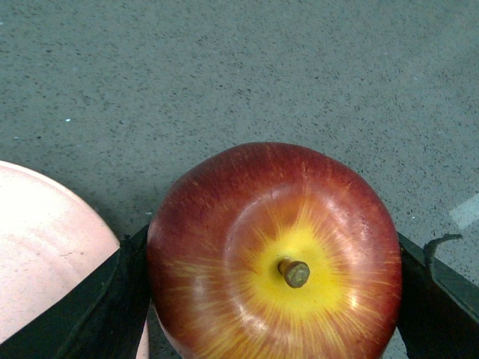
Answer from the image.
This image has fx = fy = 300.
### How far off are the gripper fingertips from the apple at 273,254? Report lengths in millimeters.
29

